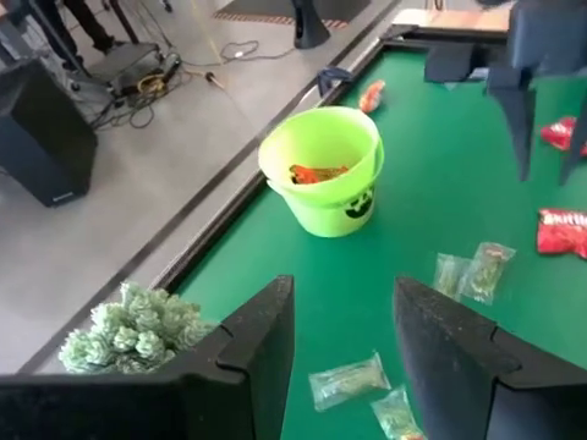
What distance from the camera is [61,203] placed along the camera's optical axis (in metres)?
2.292

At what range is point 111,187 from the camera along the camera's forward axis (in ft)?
7.484

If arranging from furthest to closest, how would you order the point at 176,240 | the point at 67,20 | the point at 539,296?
the point at 67,20 → the point at 176,240 → the point at 539,296

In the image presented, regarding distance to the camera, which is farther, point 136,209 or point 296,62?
point 296,62

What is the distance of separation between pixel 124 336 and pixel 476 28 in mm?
797

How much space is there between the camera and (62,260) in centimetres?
198.2

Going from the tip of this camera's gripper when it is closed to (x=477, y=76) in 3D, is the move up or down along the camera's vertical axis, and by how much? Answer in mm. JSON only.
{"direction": "up", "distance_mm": 136}

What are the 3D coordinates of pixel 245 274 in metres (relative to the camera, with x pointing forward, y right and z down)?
(0.531, -0.064, 0.073)

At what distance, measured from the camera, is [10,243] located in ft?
7.191

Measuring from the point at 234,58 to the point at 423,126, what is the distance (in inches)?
104.35

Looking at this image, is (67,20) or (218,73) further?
(67,20)

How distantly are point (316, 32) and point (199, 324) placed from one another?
9.094 feet

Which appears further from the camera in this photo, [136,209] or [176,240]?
[136,209]

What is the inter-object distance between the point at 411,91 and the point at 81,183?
2.108m

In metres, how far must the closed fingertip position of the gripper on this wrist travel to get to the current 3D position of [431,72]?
0.259

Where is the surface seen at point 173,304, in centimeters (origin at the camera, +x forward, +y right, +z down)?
(40.2, -12.1, 8.6)

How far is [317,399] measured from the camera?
1.304 feet

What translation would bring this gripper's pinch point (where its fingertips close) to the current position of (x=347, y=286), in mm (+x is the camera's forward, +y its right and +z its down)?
(367, 51, 60)

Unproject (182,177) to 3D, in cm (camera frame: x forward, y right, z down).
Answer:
(216.5, -59.5, -22.7)

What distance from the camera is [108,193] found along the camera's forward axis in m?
2.255

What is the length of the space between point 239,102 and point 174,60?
93.5cm

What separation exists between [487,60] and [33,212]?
8.591 ft

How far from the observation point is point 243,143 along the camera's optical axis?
2.216 metres

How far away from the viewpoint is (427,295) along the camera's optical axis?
3.55 inches

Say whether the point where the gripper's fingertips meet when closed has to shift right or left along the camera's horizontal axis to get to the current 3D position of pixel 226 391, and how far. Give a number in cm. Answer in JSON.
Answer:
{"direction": "left", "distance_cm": 2.2}

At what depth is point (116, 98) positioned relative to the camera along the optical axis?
298.3 centimetres

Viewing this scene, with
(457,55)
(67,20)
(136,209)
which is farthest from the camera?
(67,20)
